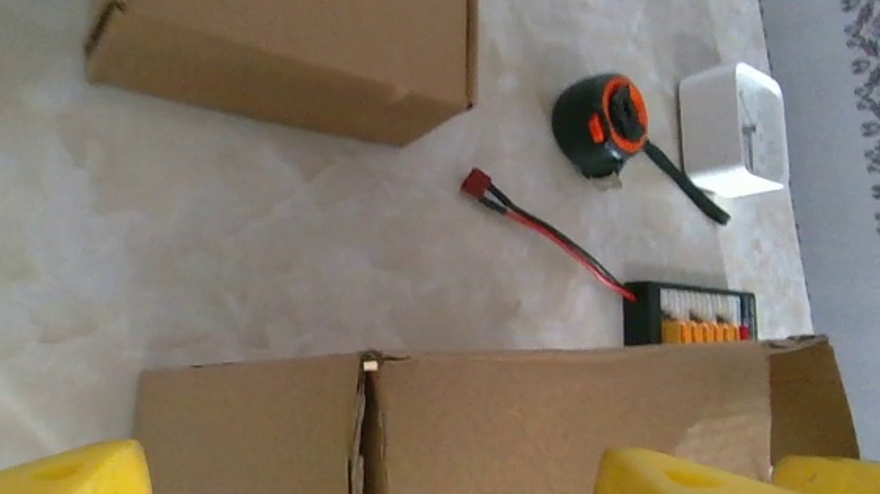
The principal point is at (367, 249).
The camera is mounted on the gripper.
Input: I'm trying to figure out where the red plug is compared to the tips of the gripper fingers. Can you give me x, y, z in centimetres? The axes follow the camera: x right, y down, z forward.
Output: 5.7, -7.0, 23.1
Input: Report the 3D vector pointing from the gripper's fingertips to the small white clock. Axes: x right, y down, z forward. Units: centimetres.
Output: 25.7, -13.8, 33.9
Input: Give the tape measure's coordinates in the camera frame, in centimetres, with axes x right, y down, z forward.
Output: 13.3, -7.7, 35.1
